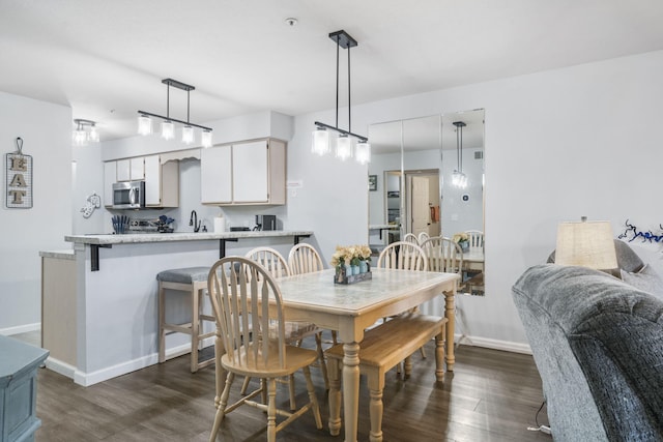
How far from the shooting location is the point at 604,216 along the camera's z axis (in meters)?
3.28

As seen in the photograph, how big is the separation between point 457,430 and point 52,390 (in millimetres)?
2624

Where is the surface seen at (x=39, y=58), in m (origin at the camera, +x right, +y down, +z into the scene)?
(-2.25, -1.25, 3.22)

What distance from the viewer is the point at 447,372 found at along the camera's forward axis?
3113 mm

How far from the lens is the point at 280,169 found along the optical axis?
195 inches

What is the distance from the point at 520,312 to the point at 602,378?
2.78 feet

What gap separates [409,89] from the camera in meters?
4.00

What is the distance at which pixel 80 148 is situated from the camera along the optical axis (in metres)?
6.43

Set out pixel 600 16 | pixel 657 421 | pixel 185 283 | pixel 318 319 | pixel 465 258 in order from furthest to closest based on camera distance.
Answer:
pixel 465 258, pixel 185 283, pixel 600 16, pixel 318 319, pixel 657 421

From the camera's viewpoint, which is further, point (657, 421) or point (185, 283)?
point (185, 283)

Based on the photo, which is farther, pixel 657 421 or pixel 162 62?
pixel 162 62

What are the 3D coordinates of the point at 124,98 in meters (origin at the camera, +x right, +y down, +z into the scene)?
(-2.11, -1.25, 4.25)

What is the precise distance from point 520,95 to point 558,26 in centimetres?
95

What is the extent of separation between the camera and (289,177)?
5027 millimetres

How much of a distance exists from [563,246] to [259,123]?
355 cm

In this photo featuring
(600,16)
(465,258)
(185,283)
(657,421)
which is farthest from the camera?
(465,258)

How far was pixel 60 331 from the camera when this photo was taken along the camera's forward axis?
3.18 meters

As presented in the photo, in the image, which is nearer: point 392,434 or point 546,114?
point 392,434

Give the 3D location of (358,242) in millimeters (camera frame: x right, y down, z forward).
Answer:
(299, 237, 4551)

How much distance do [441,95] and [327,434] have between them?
3.13m

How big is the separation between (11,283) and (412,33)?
4.43 meters

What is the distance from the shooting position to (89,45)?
9.64 ft

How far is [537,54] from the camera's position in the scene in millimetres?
3145
